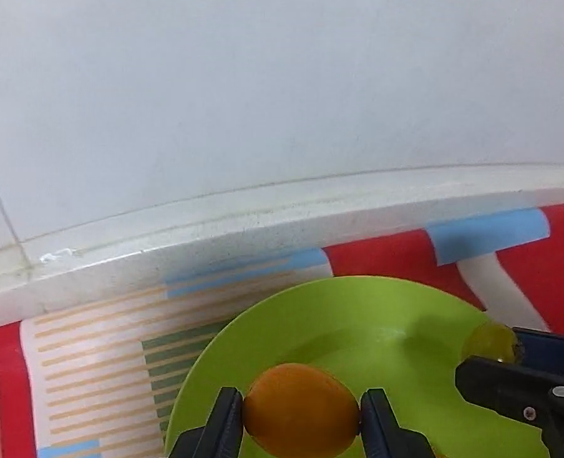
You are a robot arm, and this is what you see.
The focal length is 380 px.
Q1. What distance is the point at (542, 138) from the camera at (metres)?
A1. roughly 0.288m

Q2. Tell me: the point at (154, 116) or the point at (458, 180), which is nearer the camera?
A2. the point at (154, 116)

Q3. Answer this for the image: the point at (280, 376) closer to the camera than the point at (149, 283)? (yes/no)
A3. yes

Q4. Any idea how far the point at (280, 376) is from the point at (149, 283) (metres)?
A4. roughly 0.142m

